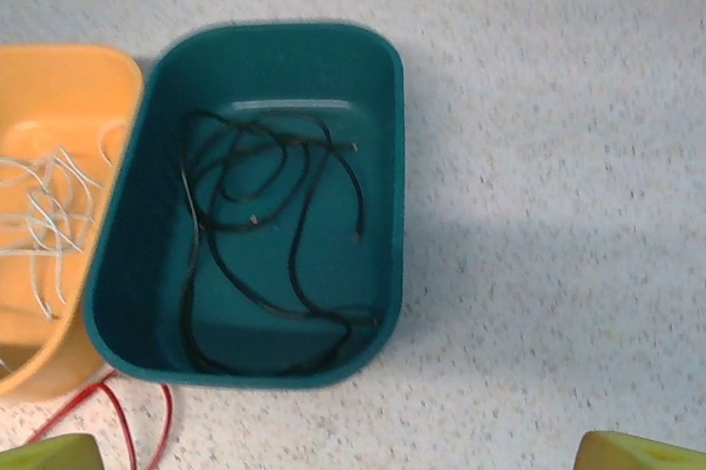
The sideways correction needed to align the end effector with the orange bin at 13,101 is 24.3 cm to the left.
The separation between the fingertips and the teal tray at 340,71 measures 30.6 cm.
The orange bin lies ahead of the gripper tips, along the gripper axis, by 31.2 cm.
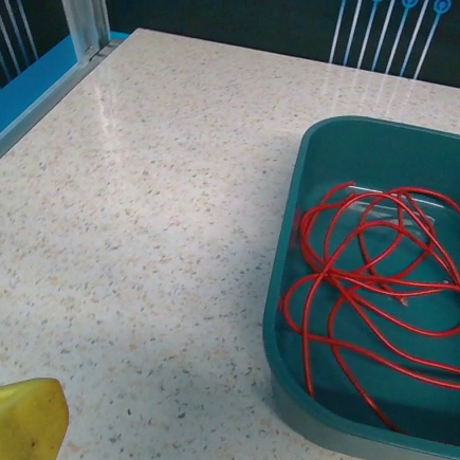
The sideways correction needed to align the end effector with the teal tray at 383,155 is 9.1 cm to the right.
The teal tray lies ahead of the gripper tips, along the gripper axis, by 26.8 cm.
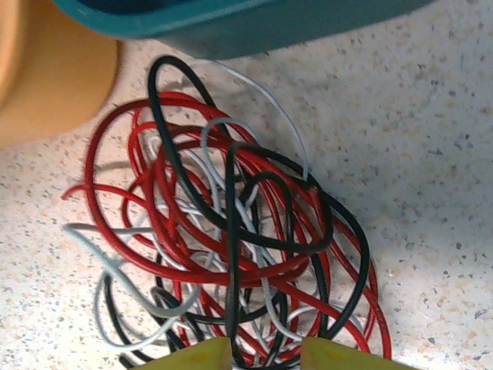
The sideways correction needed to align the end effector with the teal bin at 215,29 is 1.5 cm to the left.
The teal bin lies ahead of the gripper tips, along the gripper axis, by 5.6 cm.
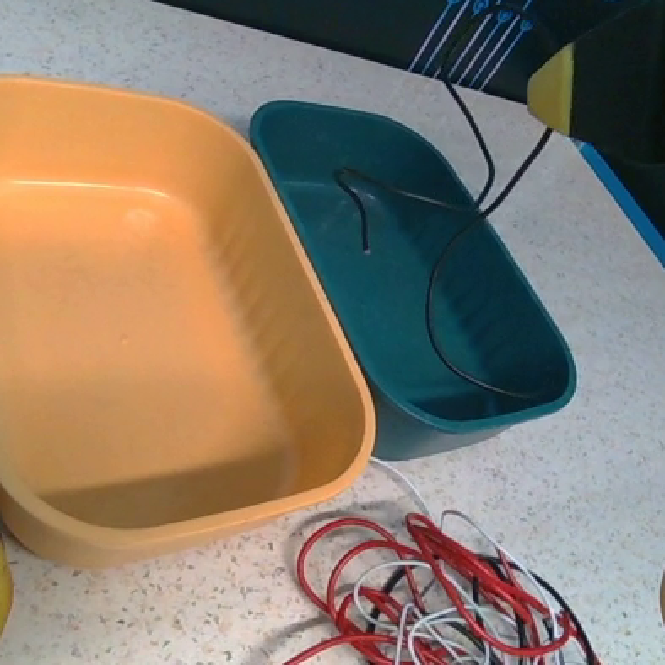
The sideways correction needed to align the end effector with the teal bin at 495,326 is 10.8 cm to the right.
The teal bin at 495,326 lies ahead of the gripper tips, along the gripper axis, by 33.1 cm.
